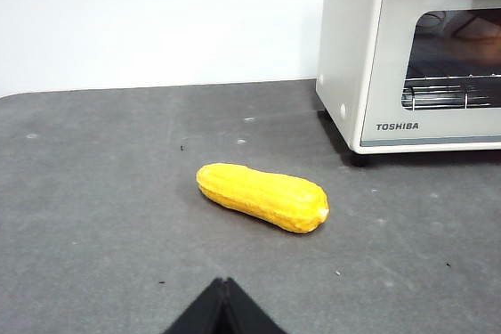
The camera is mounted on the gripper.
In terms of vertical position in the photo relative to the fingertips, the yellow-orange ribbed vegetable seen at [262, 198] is further up.
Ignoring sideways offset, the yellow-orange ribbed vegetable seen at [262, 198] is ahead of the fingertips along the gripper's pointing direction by 0.220 m.
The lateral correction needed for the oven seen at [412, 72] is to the right.
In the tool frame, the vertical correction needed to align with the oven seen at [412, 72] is 0.058 m up.
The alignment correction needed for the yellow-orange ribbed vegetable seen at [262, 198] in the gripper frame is 0.033 m right and 0.040 m down.
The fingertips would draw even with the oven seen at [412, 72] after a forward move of 0.291 m.
